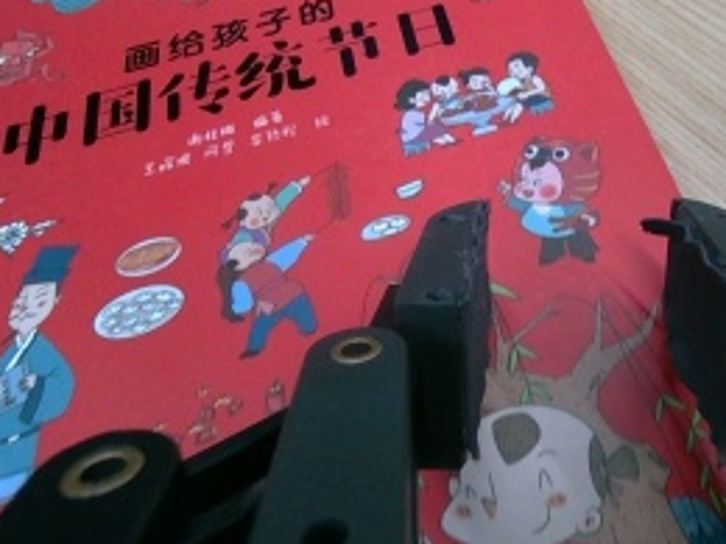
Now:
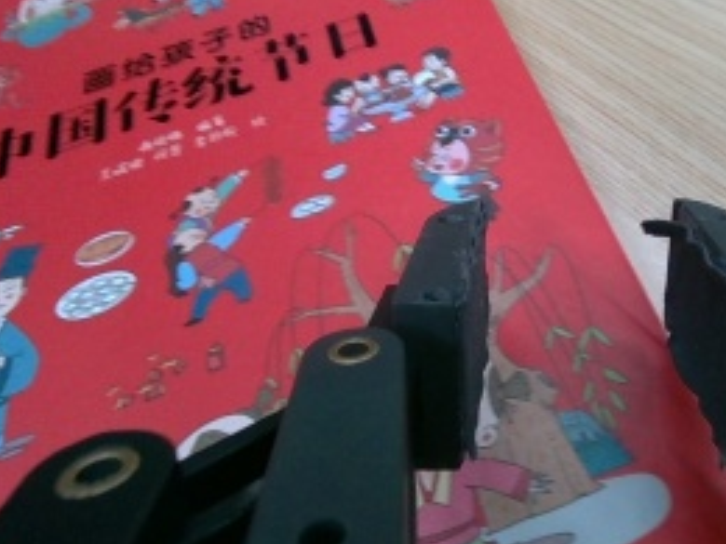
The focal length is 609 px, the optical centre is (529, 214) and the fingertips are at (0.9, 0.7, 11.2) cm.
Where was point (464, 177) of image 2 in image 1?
[558, 207]
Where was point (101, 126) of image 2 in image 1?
[145, 113]
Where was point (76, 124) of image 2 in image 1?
[117, 107]
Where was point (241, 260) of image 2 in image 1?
[304, 285]
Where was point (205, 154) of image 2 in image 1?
[261, 155]
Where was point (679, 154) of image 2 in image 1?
out of view
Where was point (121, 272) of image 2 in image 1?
[167, 286]
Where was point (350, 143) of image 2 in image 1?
[427, 156]
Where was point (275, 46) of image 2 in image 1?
[340, 34]
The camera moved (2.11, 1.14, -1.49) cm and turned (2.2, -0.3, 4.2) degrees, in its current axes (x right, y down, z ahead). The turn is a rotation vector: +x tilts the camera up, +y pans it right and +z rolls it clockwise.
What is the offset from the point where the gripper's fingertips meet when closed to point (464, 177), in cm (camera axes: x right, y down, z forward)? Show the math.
Match in image 1: (558, 207)
Lens distortion: small
Corrected for the turn = (558, 207) rotated by (-2.2, 0.3, -4.2) degrees = (561, 228)
Disparity in x = 561 − 464 = 97 px
Pixels from centre = 561 − 529 = 32 px
Depth = (focal length × move right − pixels from centre × move ahead) ÷ disparity = (609 × 2.11 − 32 × (-1.49)) ÷ 97 = (1284.99 − (-47.68)) ÷ 97 = 1332.67 ÷ 97 = 13.7 cm
Right of the camera = (x − centre x) × depth ÷ focal length = (464 − 529) × 13.7 ÷ 609 = -1.5 cm
Down from the camera = (y − centre y) × depth ÷ focal length = (177 − 214) × 13.7 ÷ 609 = -0.8 cm
Offset = (right, down, depth) − fingertips = (-1.5, -0.8, 13.7) − (0.9, 0.7, 11.2) = (-2.4, -1.5, 2.5) cm
Would the fingertips close on that exact spot? no
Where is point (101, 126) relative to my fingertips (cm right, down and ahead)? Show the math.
Match in image 1: (145, 113)
Lens distortion: small
Corrected for the turn = (145, 113) rotated by (-2.2, 0.3, -4.2) degrees = (146, 165)
Disparity in x = 146 − 101 = 45 px
Pixels from centre = 146 − 529 = -383 px
Depth = (focal length × move right − pixels from centre × move ahead) ÷ disparity = (609 × 2.11 − (-383) × (-1.49)) ÷ 45 = (1284.99 − 570.67) ÷ 45 = 714.32 ÷ 45 = 15.9 cm
Right of the camera = (x − centre x) × depth ÷ focal length = (101 − 529) × 15.9 ÷ 609 = -11.2 cm
Down from the camera = (y − centre y) × depth ÷ focal length = (126 − 214) × 15.9 ÷ 609 = -2.3 cm
Offset = (right, down, depth) − fingertips = (-11.2, -2.3, 15.9) − (0.9, 0.7, 11.2) = (-12.1, -3.0, 4.7) cm
Would the fingertips close on that exact spot? no
